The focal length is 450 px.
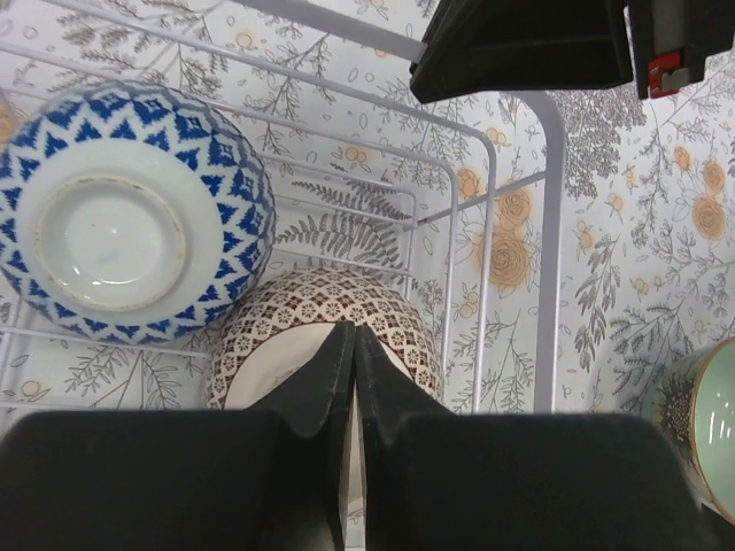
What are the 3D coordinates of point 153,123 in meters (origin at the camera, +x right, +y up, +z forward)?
(-0.073, 0.056, 0.160)

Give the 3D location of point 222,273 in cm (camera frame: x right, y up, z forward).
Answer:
(-5.4, 0.2, 17.8)

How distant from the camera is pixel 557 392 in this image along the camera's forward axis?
0.311m

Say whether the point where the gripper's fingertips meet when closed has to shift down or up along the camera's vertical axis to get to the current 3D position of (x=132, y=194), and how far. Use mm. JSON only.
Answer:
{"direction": "up", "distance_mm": 47}

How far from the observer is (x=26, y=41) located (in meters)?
0.232

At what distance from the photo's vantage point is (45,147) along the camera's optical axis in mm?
151

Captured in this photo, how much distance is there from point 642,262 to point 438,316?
0.621 ft

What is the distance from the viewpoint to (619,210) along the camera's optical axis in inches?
13.88

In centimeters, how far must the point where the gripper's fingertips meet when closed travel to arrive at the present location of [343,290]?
3.7

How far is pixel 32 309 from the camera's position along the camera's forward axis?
0.714ft

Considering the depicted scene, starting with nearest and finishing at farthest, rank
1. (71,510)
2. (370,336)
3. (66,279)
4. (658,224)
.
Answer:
(71,510) < (370,336) < (66,279) < (658,224)

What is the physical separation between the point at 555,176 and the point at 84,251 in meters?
0.182

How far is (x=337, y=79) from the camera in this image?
287 mm

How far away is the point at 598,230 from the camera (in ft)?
1.125

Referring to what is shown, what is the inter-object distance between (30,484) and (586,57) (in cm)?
18.1

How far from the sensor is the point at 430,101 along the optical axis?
0.191 meters

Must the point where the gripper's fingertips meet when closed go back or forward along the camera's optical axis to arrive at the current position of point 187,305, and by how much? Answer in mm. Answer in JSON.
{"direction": "forward", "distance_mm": 26}

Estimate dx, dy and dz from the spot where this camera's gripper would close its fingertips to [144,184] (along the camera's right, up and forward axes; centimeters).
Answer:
(-7.2, 5.1, 0.3)

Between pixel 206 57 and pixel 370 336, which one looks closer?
pixel 370 336

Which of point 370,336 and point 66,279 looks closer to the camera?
point 370,336

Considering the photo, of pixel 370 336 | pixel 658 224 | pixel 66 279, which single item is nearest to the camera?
pixel 370 336

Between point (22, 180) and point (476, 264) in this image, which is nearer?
point (22, 180)

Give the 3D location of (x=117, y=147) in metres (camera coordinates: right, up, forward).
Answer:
(-0.083, 0.046, 0.154)

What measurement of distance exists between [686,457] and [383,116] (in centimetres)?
28.2

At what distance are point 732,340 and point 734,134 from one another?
24.2 cm

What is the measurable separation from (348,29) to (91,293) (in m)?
0.132

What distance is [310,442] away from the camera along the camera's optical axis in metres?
0.044
